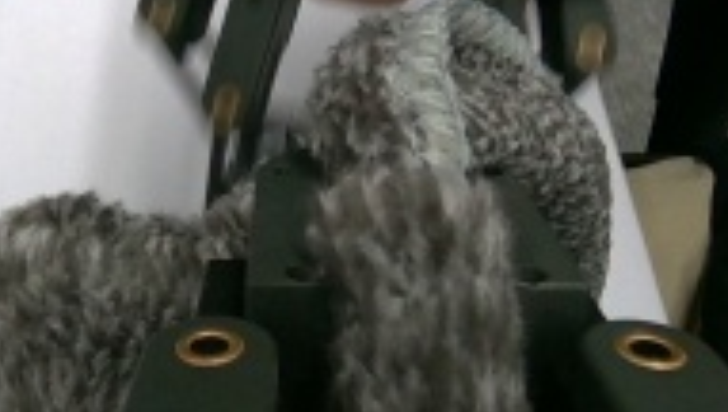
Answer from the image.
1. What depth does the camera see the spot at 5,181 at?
28.5cm.
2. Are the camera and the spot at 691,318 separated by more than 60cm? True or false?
False.
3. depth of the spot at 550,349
8.1cm.
